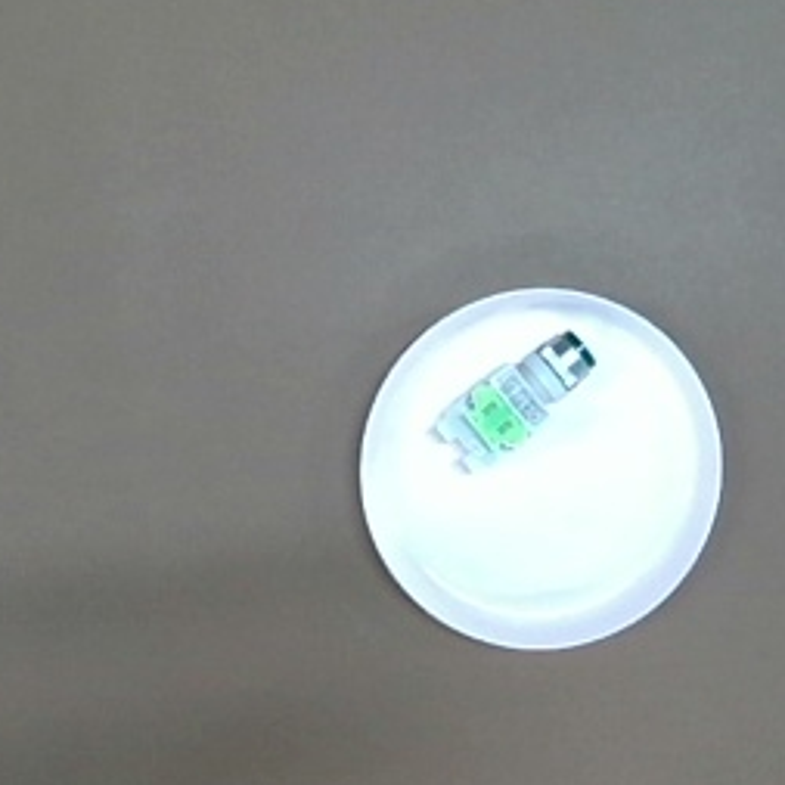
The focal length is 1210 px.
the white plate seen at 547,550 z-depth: 63 cm
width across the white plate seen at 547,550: 18 cm
